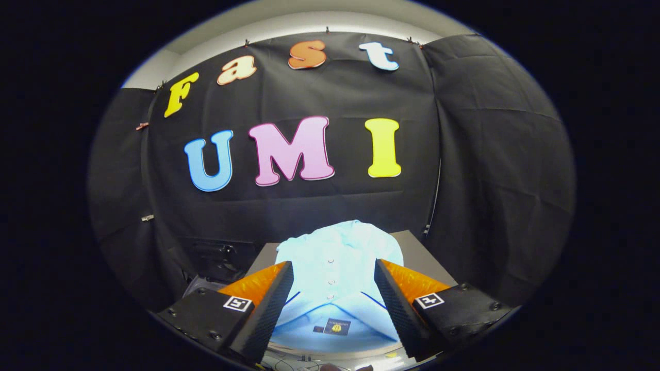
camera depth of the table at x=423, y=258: 26.6 centimetres
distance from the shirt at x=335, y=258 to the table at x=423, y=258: 16.5 centimetres
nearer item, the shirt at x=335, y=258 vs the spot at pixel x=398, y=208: The shirt at x=335, y=258
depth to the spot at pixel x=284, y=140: 67.5 centimetres
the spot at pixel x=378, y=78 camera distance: 63.8 centimetres
